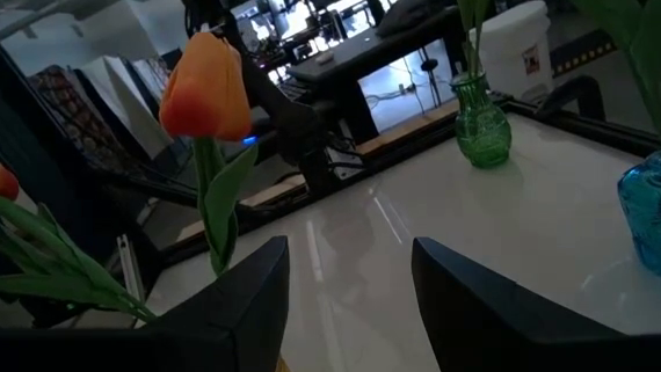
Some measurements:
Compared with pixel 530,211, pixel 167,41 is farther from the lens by 441.2 centimetres.
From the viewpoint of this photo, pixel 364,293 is 43.7 centimetres away.
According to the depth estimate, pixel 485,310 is 6.9 centimetres from the camera.
